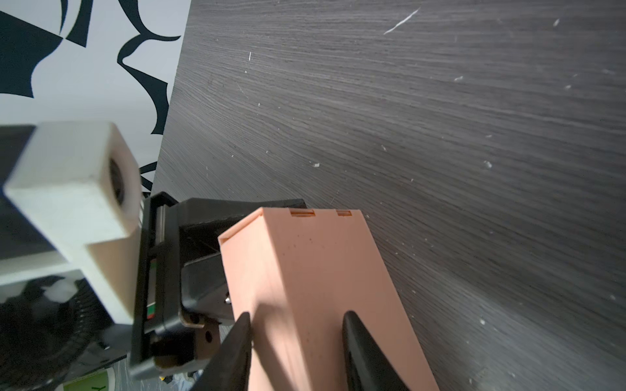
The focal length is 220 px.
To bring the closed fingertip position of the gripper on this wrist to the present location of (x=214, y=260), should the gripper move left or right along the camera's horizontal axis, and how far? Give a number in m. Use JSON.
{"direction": "left", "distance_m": 0.044}

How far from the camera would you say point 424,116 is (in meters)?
0.15

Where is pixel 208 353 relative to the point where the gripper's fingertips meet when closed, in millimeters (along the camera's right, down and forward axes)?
(-52, 34, 33)

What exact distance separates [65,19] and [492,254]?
0.64 m

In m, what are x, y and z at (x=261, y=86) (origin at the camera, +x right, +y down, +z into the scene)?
(-0.045, -0.124, 0.261)

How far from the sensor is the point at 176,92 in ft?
1.41

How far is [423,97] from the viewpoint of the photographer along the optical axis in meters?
0.15

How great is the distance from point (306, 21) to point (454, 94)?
0.527 ft

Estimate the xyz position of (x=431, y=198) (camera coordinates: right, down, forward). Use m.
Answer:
(0.086, 0.000, 0.142)

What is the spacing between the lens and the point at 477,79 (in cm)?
13.0

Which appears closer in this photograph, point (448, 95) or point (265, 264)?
point (265, 264)

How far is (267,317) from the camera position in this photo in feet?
0.28

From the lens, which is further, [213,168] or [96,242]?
[213,168]

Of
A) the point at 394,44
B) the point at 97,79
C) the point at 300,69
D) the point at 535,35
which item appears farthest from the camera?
the point at 97,79

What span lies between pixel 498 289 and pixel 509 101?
0.10 metres

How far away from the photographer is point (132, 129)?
0.49 meters

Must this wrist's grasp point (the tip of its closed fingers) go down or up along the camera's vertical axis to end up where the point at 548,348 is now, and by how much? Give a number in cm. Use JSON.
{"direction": "down", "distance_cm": 1.8}

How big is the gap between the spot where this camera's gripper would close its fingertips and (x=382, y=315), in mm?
47

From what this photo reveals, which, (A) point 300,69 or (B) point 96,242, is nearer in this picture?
(B) point 96,242

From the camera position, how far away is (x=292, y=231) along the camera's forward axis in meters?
0.10

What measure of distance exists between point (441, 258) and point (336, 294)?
8.3 centimetres

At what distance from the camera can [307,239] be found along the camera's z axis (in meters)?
0.10

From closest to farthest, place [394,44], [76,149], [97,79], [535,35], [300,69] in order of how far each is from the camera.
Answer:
[76,149] → [535,35] → [394,44] → [300,69] → [97,79]

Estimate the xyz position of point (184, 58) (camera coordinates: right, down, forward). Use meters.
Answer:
(-0.218, -0.249, 0.416)

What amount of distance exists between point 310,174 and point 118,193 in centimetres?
15.1

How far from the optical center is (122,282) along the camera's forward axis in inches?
4.07

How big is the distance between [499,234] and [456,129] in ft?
0.20
